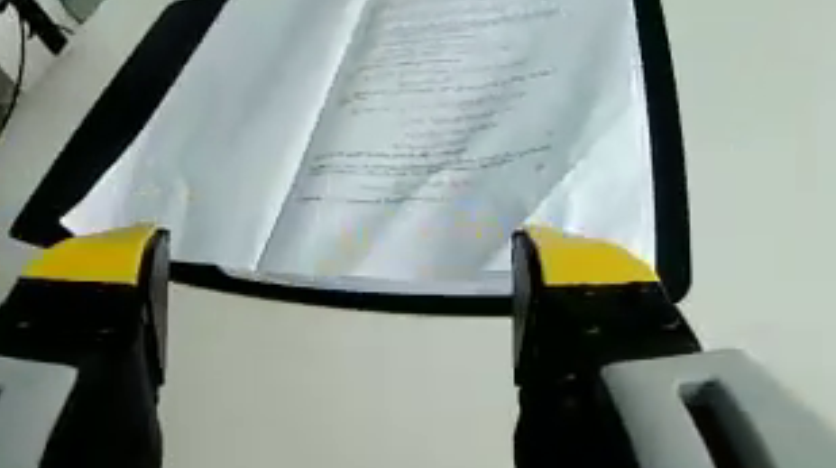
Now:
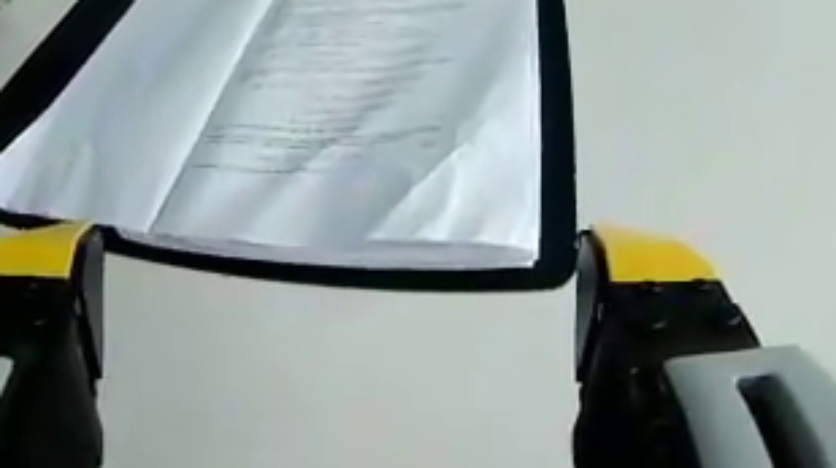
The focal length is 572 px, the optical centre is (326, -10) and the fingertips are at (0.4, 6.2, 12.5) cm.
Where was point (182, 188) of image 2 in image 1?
[287, 222]
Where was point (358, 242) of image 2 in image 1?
[476, 271]
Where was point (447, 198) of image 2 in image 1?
[565, 223]
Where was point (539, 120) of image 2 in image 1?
[648, 134]
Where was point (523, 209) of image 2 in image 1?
[640, 231]
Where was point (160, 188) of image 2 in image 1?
[264, 223]
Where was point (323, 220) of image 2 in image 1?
[438, 251]
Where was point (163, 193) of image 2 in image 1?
[267, 228]
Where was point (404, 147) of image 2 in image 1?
[515, 170]
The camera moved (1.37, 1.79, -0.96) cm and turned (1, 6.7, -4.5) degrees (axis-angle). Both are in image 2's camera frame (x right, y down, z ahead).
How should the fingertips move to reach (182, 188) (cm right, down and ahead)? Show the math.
Same point in image 1: (287, 222)
Lens distortion: small
Without the rotation = (287, 222) rotated by (-1, -6.7, 4.5) degrees = (199, 231)
Disparity in y = 231 - 188 = 43 px
Pixels from centre = 231 - (-10) = 241 px
Depth = (focal length * move down - pixels from centre * move ahead) / disparity = (572 * 1.79 - 241 * (-0.96)) / 43 = (1023.88 - (-231.36)) / 43 = 1255.24 / 43 = 29.2 cm
Right of the camera ≈ -7.8 cm
Down from the camera ≈ 10.8 cm
Offset = (right, down, depth) - fingertips = (-7.8, 10.8, 29.2) - (0.4, 6.2, 12.5) = (-8.2, 4.6, 16.7) cm
Between the fingers? no
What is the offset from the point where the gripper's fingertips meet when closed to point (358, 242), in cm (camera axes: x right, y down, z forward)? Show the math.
Same point in image 1: (476, 271)
Lens distortion: too large to triangulate
Depth ≈ 21.7 cm
Right of the camera ≈ 1.3 cm
Down from the camera ≈ 10.3 cm
Offset = (right, down, depth) - fingertips = (1.3, 10.3, 21.7) - (0.4, 6.2, 12.5) = (0.9, 4.1, 9.2) cm
Between the fingers? no
